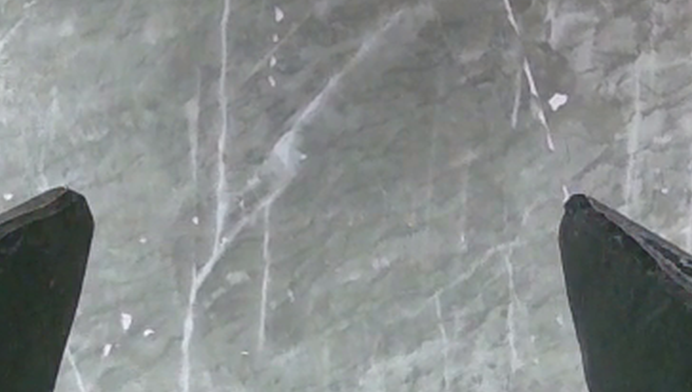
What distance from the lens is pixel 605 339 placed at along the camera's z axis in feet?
0.41

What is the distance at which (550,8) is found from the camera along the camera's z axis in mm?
363

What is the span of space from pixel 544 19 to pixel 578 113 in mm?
45

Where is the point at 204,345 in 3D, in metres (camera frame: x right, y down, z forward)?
(-0.057, 0.060, 0.343)

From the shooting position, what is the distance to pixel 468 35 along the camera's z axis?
1.181 ft

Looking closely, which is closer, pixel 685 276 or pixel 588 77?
pixel 685 276

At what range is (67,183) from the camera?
1.137 feet

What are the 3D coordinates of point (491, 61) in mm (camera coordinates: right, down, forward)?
(65, -60, 359)

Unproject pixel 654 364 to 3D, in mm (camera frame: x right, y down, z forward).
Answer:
(39, 21, 105)

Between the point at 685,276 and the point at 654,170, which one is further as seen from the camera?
the point at 654,170

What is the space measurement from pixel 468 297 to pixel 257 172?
4.06 inches

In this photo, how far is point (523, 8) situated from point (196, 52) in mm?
147

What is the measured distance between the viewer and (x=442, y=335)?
0.35m

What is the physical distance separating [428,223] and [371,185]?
0.095 ft

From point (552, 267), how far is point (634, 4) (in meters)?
0.12

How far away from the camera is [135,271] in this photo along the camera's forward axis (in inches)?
13.56

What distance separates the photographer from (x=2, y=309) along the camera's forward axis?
4.55 inches

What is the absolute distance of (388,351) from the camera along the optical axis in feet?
1.14

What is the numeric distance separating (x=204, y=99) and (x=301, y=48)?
48 millimetres

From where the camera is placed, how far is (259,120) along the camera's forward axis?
0.35 meters
